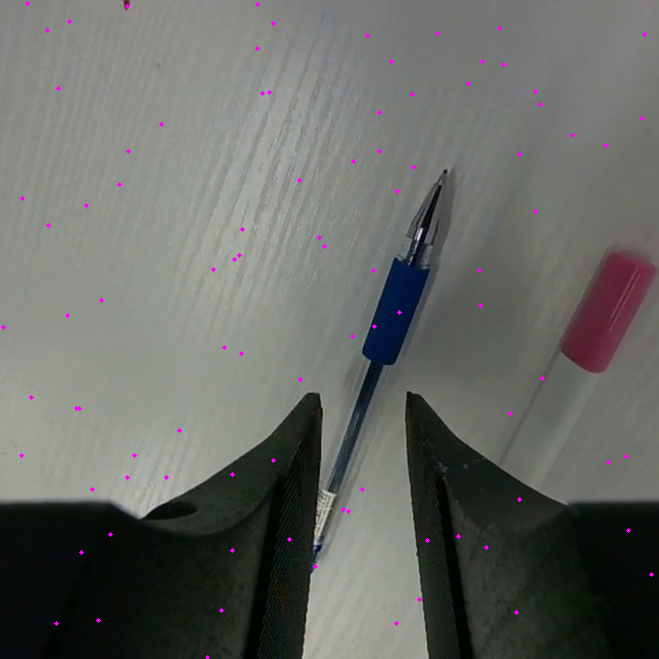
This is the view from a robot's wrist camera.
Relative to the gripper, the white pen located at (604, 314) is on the right.
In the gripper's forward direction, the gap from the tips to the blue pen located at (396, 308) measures 20 mm.
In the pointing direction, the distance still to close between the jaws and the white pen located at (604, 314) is 12 mm.
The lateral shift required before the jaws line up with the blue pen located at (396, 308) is 10 mm to the right.
